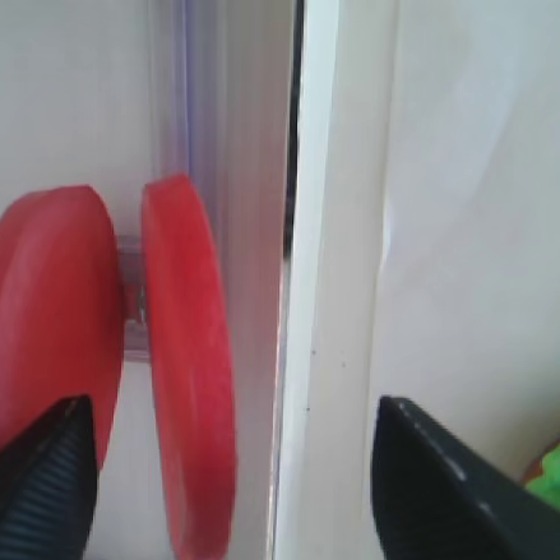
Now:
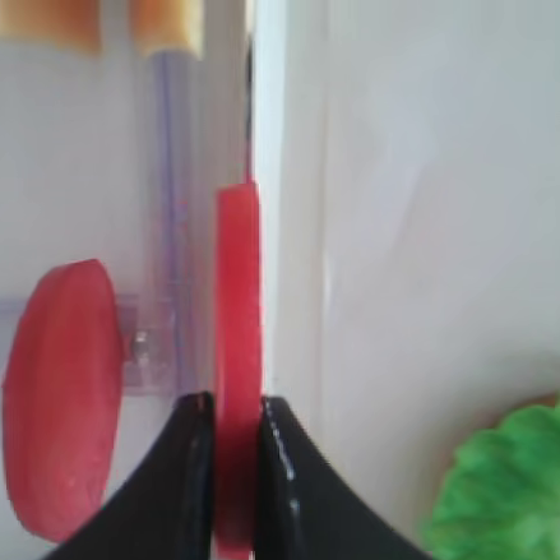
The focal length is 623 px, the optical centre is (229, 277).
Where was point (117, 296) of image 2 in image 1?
[120, 238]
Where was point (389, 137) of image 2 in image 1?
[495, 37]
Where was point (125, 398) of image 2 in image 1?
[126, 364]
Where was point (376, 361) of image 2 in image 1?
[443, 338]
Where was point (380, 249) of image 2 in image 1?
[465, 193]
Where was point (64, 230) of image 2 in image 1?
[52, 149]
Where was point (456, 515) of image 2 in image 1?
hidden
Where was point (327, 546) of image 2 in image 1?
on the gripper
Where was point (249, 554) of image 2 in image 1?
on the gripper
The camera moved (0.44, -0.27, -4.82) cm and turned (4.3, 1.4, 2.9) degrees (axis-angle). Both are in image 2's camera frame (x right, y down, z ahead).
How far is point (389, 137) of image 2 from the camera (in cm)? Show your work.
In image 1: (495, 37)
Lens distortion: small
Corrected for the turn = (495, 37) rotated by (-4.3, -1.4, -2.9) degrees = (460, 79)
Parallax in x = 460 - 389 = 71 px
Pixels from centre = 460 - 229 = 231 px
Depth = (focal length * move right - pixels from centre * move ahead) / parallax = (623 * 0.44 - 231 * (-4.82)) / 71 = (274.12 - (-1113.42)) / 71 = 1387.54 / 71 = 19.5 cm
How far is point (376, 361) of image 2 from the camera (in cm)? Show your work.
In image 1: (443, 338)
Lens distortion: small
Corrected for the turn = (443, 338) rotated by (-4.3, -1.4, -2.9) degrees = (432, 374)
Parallax in x = 432 - 376 = 56 px
Pixels from centre = 432 - 229 = 203 px
Depth = (focal length * move right - pixels from centre * move ahead) / parallax = (623 * 0.44 - 203 * (-4.82)) / 56 = (274.12 - (-978.46)) / 56 = 1252.58 / 56 = 22.4 cm
